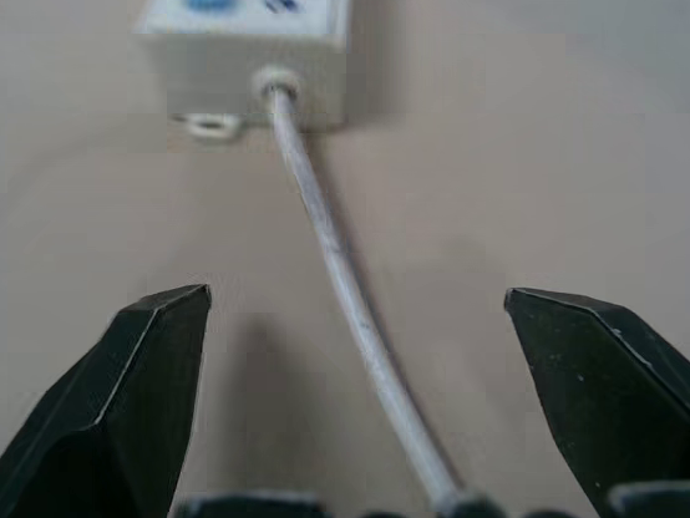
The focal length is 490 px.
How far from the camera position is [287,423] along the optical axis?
0.119m

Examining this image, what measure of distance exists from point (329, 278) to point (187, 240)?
4.4 cm

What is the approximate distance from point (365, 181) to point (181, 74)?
69mm

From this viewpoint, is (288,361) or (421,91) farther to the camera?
(421,91)

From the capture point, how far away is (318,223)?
0.472ft

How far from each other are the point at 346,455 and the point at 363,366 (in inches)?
0.88

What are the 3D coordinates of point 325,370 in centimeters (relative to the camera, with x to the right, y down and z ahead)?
(-0.5, 2.9, 12.7)

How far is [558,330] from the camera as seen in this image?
8.6 cm

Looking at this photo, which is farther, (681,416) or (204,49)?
(204,49)

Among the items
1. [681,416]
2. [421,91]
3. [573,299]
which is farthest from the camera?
[421,91]

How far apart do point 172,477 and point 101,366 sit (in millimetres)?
24

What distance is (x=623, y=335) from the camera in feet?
0.238

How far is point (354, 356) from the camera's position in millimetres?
130

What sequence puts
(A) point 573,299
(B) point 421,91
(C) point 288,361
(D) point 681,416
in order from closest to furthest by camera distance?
(D) point 681,416 < (A) point 573,299 < (C) point 288,361 < (B) point 421,91

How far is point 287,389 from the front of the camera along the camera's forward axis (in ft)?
0.406

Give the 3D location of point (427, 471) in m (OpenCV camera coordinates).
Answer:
(0.019, 0.050, 0.116)

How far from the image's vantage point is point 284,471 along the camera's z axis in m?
0.113

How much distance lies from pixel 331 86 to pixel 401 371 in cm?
9.2

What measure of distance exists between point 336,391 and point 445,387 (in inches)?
1.09

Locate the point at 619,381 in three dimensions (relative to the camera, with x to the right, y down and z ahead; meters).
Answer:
(0.039, 0.017, 0.071)

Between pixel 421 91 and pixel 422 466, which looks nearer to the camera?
pixel 422 466

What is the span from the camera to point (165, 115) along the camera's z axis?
0.558 feet

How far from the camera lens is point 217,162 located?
0.161 meters
